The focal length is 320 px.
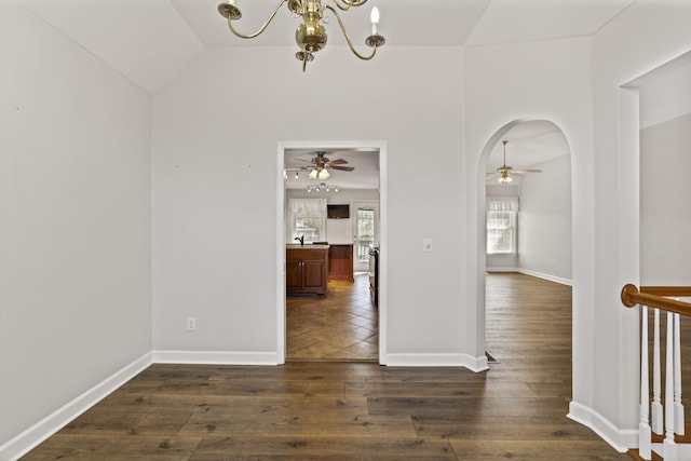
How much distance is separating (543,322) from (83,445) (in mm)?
4897

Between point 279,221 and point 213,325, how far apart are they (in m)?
1.17

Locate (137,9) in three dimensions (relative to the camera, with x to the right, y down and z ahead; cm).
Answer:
(-147, -156, 227)

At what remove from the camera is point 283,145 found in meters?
3.04

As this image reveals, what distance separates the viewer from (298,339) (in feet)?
12.1

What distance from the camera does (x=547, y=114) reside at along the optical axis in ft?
7.86

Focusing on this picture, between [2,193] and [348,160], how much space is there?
5.07 metres

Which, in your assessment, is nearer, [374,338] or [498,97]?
[498,97]

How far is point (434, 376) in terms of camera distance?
9.12 ft

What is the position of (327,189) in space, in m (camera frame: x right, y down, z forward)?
(-0.50, -1.16, 9.08)

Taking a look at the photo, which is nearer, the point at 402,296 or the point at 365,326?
the point at 402,296

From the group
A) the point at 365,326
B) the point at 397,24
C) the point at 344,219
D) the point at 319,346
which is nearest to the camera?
the point at 397,24

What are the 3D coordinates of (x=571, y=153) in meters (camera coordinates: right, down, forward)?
(1.62, -0.55, 2.30)

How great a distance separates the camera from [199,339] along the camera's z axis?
306 cm

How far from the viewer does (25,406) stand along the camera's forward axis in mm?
1897

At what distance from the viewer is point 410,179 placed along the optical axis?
3.00 meters

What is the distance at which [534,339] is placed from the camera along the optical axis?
145 inches

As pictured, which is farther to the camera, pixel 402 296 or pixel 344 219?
pixel 344 219

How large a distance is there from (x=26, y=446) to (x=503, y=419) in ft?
9.68

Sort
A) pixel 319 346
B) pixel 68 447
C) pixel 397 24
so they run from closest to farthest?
pixel 68 447 < pixel 397 24 < pixel 319 346

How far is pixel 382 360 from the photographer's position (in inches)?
119

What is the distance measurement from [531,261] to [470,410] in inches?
298

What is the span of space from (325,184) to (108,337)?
638cm
